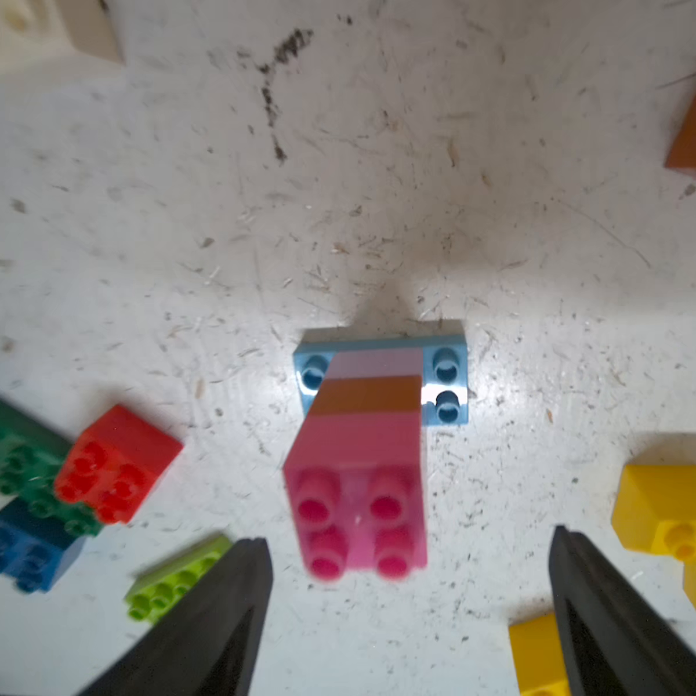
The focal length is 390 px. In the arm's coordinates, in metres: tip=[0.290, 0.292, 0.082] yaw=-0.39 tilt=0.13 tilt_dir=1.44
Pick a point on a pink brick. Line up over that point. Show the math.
Pink brick: pixel (354, 460)
Where the gripper would land: (404, 563)
Error right in the picture ≈ -0.011 m
Error up in the picture ≈ 0.027 m
Picture right, in the arm's axes = (cos(yaw), sin(yaw)) = (cos(-0.39), sin(-0.39)) = (0.925, -0.380)
Picture up, in the arm's axes = (-sin(yaw), cos(yaw)) = (0.380, 0.925)
Move = error right × picture right + error up × picture up = -0.011 × (0.925, -0.380) + 0.027 × (0.380, 0.925) = (0.000, 0.029) m
New position = tip + move = (0.290, 0.292) + (0.000, 0.029) = (0.290, 0.321) m
Length of the move = √(0.000² + 0.029²) = 0.029 m
Lined up before the move (within 0.02 m)? 0.029 ≥ 0.02, so no
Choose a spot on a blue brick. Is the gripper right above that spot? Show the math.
Blue brick: pixel (29, 549)
Where the gripper would land: (404, 563)
Error right in the picture ≈ -0.164 m
Error up in the picture ≈ -0.057 m (measured parallel to the ground, though from here the point appears above the landing spot)
Picture right, in the arm's axes = (cos(yaw), sin(yaw)) = (cos(-0.39), sin(-0.39)) = (0.925, -0.380)
Picture up, in the arm's axes = (-sin(yaw), cos(yaw)) = (0.380, 0.925)
Move = error right × picture right + error up × picture up = -0.164 × (0.925, -0.380) + (-0.057) × (0.380, 0.925) = (-0.173, 0.010) m
New position = tip + move = (0.290, 0.292) + (-0.173, 0.010) = (0.117, 0.302) m
Length of the move = √((-0.173)² + 0.010²) = 0.173 m
Lined up (within 0.02 m)? 0.173 ≥ 0.02, so no
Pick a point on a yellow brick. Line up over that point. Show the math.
Yellow brick: pixel (675, 518)
Where the gripper would land: (404, 563)
Error right in the picture ≈ 0.096 m
Error up in the picture ≈ -0.024 m (measured parallel to the ground, though from here the point appears above the landing spot)
Picture right, in the arm's axes = (cos(yaw), sin(yaw)) = (cos(-0.39), sin(-0.39)) = (0.925, -0.380)
Picture up, in the arm's axes = (-sin(yaw), cos(yaw)) = (0.380, 0.925)
Move = error right × picture right + error up × picture up = 0.096 × (0.925, -0.380) + (-0.024) × (0.380, 0.925) = (0.080, -0.059) m
New position = tip + move = (0.290, 0.292) + (0.080, -0.059) = (0.370, 0.233) m
Length of the move = √(0.080² + (-0.059)²) = 0.099 m
Lined up before the move (within 0.02 m)? 0.099 ≥ 0.02, so no
